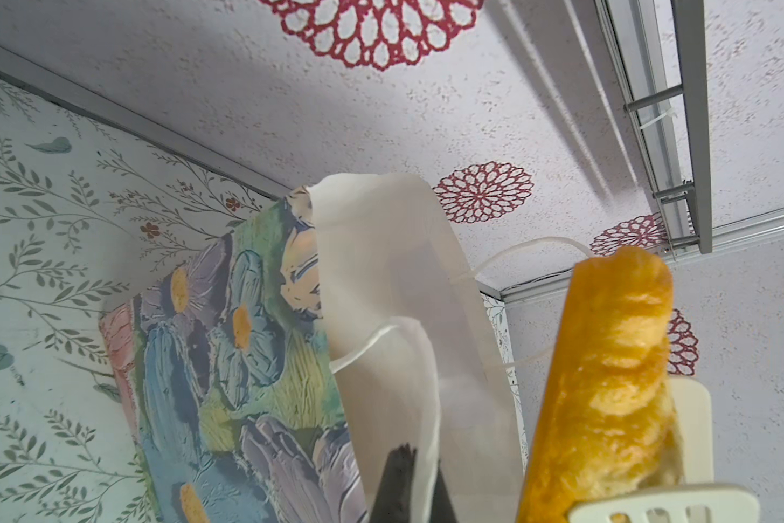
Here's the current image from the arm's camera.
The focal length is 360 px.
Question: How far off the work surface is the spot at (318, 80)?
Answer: Approximately 14.4 centimetres.

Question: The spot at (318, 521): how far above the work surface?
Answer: Approximately 24.3 centimetres.

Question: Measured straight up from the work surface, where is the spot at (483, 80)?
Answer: Approximately 26.8 centimetres.

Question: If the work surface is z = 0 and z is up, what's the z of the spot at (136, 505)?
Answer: Approximately 0.0 centimetres.

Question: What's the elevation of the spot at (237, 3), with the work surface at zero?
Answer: Approximately 15.8 centimetres.

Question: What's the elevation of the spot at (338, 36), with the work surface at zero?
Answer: Approximately 19.5 centimetres.

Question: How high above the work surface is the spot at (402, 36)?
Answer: Approximately 23.7 centimetres.

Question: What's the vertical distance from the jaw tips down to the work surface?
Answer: Approximately 30.9 centimetres.

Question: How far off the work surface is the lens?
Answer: Approximately 37.9 centimetres.

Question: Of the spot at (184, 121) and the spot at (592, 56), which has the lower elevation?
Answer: The spot at (184, 121).

